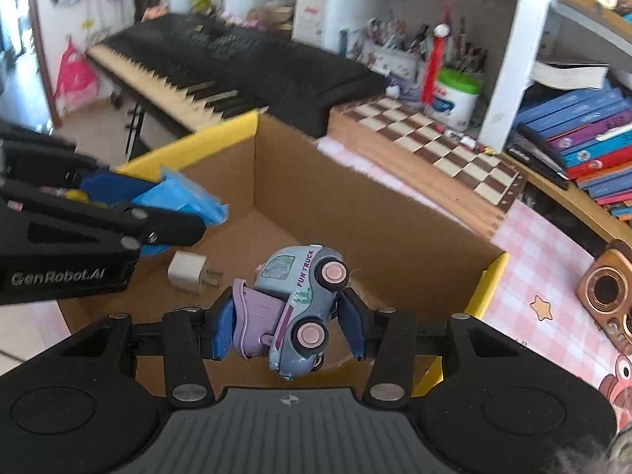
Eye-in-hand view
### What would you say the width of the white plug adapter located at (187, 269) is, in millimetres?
34

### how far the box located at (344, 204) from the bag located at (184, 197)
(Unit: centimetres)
14.0

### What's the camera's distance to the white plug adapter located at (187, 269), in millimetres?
269

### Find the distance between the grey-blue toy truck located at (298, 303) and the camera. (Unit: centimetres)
12.2

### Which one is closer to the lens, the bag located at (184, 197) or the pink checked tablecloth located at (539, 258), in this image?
bag

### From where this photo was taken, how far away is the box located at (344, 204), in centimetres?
26.5

